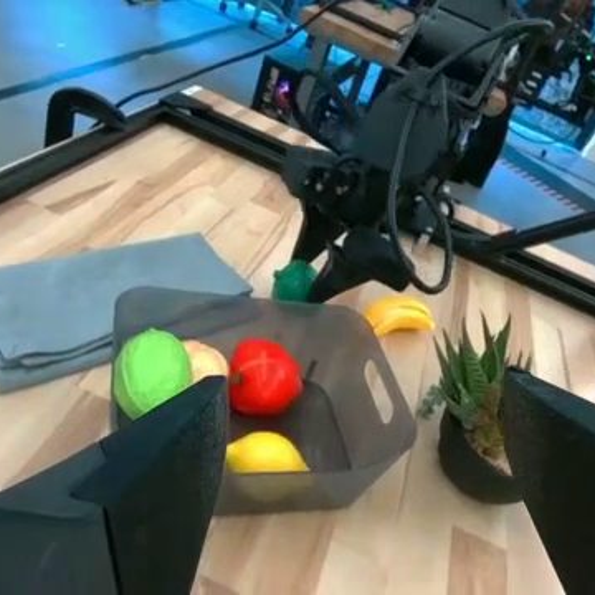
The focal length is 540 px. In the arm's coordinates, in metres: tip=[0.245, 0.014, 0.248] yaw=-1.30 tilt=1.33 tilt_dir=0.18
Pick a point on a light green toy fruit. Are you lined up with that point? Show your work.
Light green toy fruit: pixel (152, 366)
Spot straight below the gripper: below the image
Gap right in the image: about -0.051 m
Gap up in the image: about 0.168 m
Image right, in the arm's axes = (cos(yaw), sin(yaw)) = (cos(-1.30), sin(-1.30)) = (0.267, -0.964)
Image up, in the arm's axes = (-sin(yaw), cos(yaw)) = (0.964, 0.267)
Move = gap right * image right + gap up * image up = -0.051 * (0.267, -0.964) + 0.168 * (0.964, 0.267) = (0.148, 0.094) m
Target = tip + move = (0.245, 0.014) + (0.148, 0.094) = (0.393, 0.108) m
Distance to move = sqrt(0.148^2 + 0.094^2) = 0.175 m
Lined up (within 0.02 m)? 0.175 >= 0.02, so no
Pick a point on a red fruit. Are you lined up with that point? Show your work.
Red fruit: pixel (263, 366)
Spot straight below the gripper: below the image
Gap right in the image: about 0.023 m
Gap up in the image: about 0.221 m
Image right, in the arm's axes = (cos(yaw), sin(yaw)) = (cos(-1.30), sin(-1.30)) = (0.267, -0.964)
Image up, in the arm's axes = (-sin(yaw), cos(yaw)) = (0.964, 0.267)
Move = gap right * image right + gap up * image up = 0.023 * (0.267, -0.964) + 0.221 * (0.964, 0.267) = (0.219, 0.037) m
Target = tip + move = (0.245, 0.014) + (0.219, 0.037) = (0.464, 0.051) m
Distance to move = sqrt(0.219^2 + 0.037^2) = 0.222 m
Lined up (within 0.02 m)? 0.222 >= 0.02, so no
